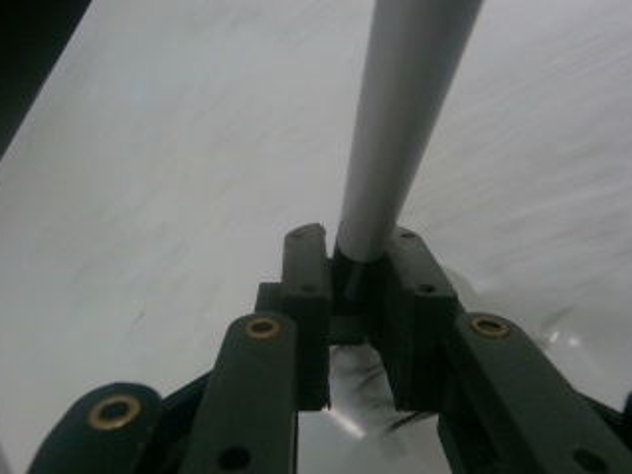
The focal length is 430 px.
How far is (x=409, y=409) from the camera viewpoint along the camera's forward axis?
0.08 m

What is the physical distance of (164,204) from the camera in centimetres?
18.5

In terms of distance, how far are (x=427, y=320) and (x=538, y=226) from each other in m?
0.05

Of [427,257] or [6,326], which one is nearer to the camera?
[427,257]

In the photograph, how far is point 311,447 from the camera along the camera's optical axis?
0.369 feet

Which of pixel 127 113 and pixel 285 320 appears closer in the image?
pixel 285 320

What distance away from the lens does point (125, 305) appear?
0.18m

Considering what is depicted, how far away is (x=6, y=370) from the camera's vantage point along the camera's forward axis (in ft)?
0.69

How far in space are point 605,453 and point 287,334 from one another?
4.3 centimetres

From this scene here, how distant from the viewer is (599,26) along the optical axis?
0.11 metres

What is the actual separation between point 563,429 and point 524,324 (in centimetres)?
5.1

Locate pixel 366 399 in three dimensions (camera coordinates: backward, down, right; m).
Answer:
(-0.109, 0.041, 0.013)

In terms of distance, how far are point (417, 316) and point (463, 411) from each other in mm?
17

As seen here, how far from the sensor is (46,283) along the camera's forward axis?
0.715 feet

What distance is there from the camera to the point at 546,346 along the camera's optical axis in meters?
0.09

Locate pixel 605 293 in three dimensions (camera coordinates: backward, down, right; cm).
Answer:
(-9.1, 1.2, 6.1)

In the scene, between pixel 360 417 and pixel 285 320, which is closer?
pixel 285 320
